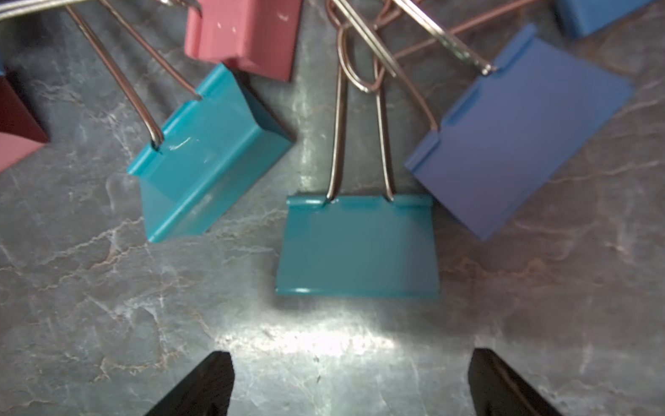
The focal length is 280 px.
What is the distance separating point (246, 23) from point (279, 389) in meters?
0.131

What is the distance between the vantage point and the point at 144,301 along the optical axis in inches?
5.08

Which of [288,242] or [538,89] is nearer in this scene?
[538,89]

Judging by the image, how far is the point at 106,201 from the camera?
4.89 inches

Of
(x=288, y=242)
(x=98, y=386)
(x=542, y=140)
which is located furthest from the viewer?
(x=98, y=386)

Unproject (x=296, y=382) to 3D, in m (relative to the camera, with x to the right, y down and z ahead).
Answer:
(-0.015, 0.070, 0.123)

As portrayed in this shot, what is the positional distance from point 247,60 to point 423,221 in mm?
74

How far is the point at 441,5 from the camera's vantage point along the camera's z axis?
3.60 inches

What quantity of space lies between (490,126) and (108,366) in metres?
0.184

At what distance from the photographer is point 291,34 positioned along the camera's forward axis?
0.099m

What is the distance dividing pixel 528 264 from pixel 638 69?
0.067 m

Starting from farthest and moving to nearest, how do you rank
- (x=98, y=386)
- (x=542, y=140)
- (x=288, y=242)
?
(x=98, y=386)
(x=288, y=242)
(x=542, y=140)

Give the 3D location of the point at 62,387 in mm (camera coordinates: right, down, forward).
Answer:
(-130, 81, 144)

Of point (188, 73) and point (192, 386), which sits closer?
point (192, 386)

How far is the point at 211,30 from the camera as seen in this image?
0.309 ft

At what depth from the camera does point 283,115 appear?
4.20 inches

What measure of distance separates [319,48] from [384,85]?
26mm

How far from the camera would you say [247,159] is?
9.5cm

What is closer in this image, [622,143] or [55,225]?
[622,143]

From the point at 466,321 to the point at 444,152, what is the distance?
0.208 feet

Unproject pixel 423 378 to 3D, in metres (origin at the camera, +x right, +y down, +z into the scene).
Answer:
(0.037, 0.064, 0.113)

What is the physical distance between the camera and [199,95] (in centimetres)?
10.0

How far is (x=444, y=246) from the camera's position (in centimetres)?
10.4
